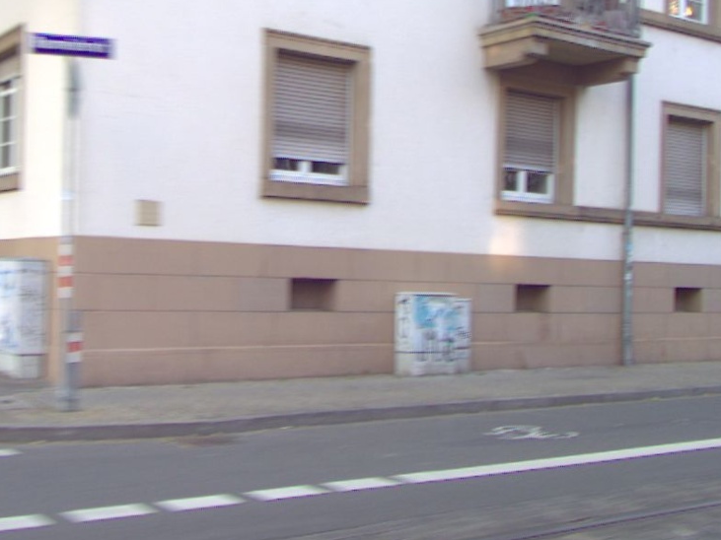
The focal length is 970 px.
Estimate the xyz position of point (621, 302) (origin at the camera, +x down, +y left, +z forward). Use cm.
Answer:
(50, -414, 1706)

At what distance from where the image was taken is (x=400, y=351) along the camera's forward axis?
13.7m

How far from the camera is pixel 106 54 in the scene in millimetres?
10765

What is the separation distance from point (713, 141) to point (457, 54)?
6.47 metres

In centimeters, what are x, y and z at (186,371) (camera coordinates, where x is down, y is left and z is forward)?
(117, 208, 1151)

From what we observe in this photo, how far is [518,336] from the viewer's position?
50.9ft

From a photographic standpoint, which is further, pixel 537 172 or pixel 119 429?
pixel 537 172

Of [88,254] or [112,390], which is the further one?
[88,254]

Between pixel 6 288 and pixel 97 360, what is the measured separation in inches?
54.7

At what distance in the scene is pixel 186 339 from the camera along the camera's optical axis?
454 inches

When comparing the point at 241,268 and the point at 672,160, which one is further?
the point at 672,160

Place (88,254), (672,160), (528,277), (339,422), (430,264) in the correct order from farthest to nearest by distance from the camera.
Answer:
(672,160), (528,277), (430,264), (88,254), (339,422)

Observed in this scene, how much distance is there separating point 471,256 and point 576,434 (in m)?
5.61

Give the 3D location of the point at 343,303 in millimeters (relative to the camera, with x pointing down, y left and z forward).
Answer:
(421, 263, 13196)

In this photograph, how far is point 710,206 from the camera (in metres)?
18.8

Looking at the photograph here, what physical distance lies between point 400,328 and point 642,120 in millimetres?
6483

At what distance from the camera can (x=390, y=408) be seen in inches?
428

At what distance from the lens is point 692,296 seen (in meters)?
18.6

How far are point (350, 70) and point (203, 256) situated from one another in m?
3.38

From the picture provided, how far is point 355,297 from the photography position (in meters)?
13.3

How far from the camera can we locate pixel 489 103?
49.4 feet

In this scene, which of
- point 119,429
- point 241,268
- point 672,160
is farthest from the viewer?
point 672,160

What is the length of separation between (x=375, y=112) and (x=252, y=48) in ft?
7.05
